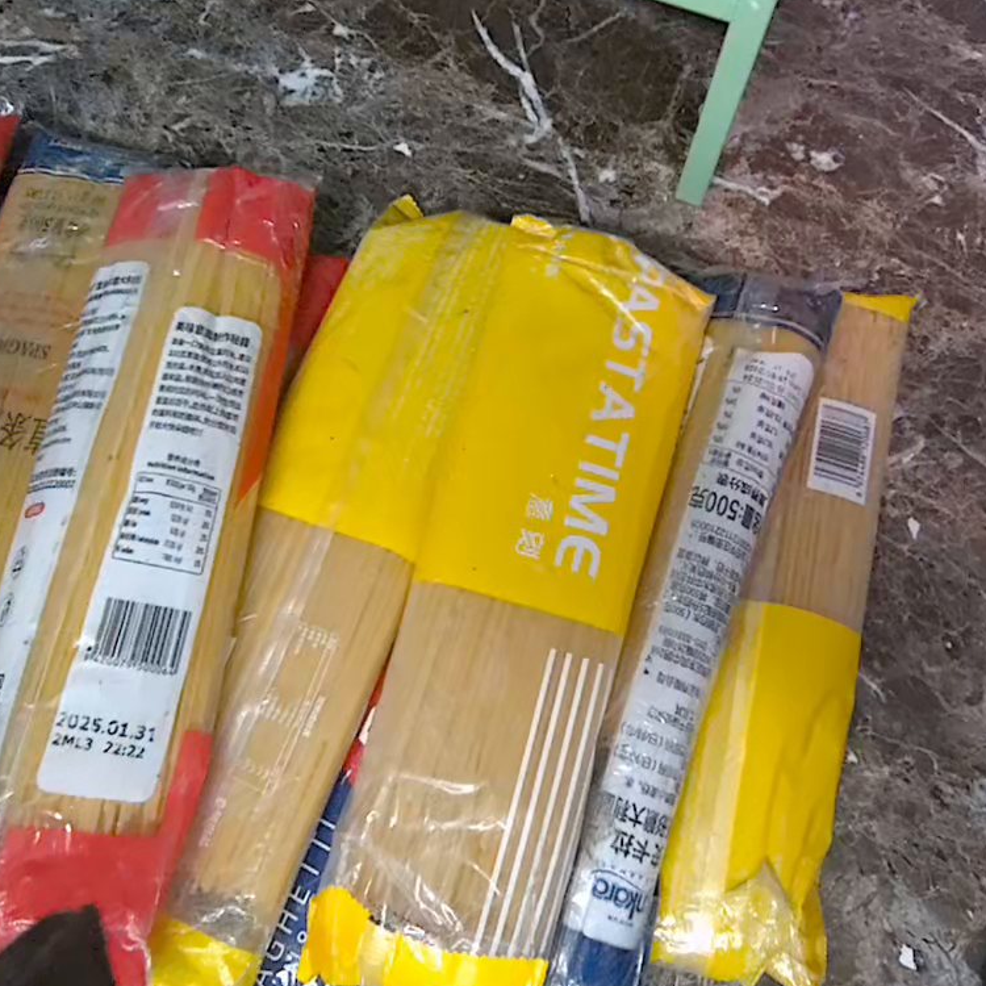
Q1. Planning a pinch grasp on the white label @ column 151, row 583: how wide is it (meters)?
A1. The width across the white label @ column 151, row 583 works out to 0.033 meters.

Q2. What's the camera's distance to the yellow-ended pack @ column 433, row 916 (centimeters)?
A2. The yellow-ended pack @ column 433, row 916 appears at a camera distance of 26.9 centimeters.

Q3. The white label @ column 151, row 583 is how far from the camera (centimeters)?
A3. The white label @ column 151, row 583 is at a depth of 29.8 centimeters.

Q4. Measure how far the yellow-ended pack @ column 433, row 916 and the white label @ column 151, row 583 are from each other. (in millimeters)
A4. In the real scene, the yellow-ended pack @ column 433, row 916 and the white label @ column 151, row 583 are separated by 136 millimeters, point to point.

